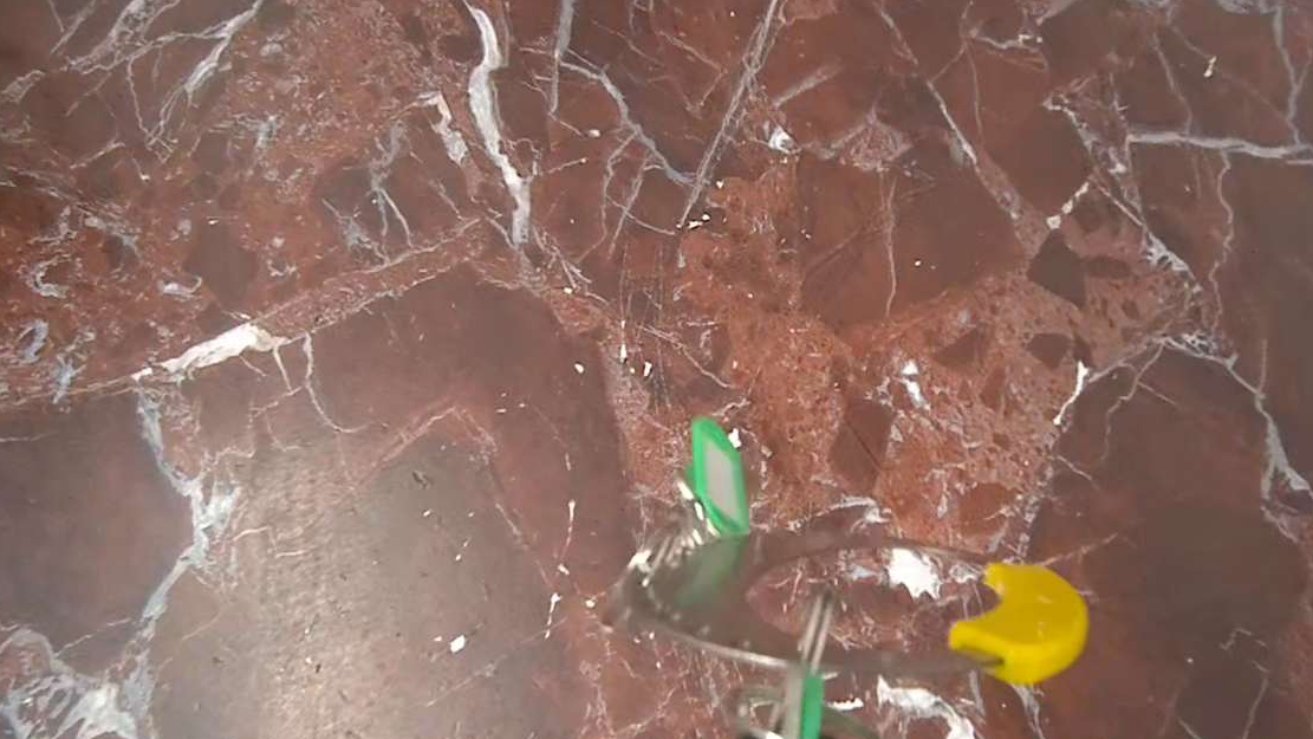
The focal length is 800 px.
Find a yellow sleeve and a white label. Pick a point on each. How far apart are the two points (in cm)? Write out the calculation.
Yellow sleeve: at (1021, 621), depth ≈ 27.7 cm
White label: at (717, 475), depth ≈ 29.0 cm
Gap across the image ≈ 11.5 cm
Depth gap = 29.0 - 27.7 = 1.3 cm
Distance = √(gap across the image² + depth gap²) = √(11.5² + 1.3²) = 11.6 cm
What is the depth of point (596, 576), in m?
0.28
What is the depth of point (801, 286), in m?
0.32
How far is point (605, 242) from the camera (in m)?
0.33
